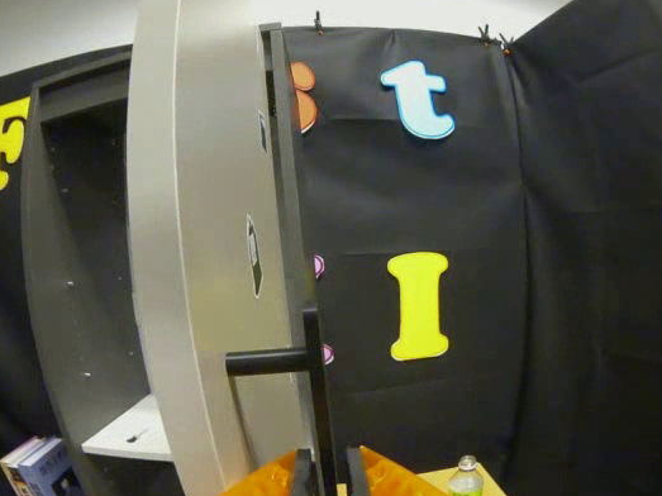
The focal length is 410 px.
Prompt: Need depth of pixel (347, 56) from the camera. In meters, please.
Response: Relative to the camera, pixel (347, 56) sits at a depth of 0.947 m.

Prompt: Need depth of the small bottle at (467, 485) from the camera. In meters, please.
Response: Relative to the camera, the small bottle at (467, 485) sits at a depth of 0.506 m.

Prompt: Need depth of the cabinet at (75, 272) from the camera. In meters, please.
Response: Relative to the camera, the cabinet at (75, 272) sits at a depth of 0.531 m.

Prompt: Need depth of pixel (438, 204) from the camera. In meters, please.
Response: Relative to the camera, pixel (438, 204) sits at a depth of 0.948 m.

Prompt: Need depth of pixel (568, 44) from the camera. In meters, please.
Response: Relative to the camera, pixel (568, 44) sits at a depth of 0.737 m.

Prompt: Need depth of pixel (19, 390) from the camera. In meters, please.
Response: Relative to the camera, pixel (19, 390) sits at a depth of 0.733 m.

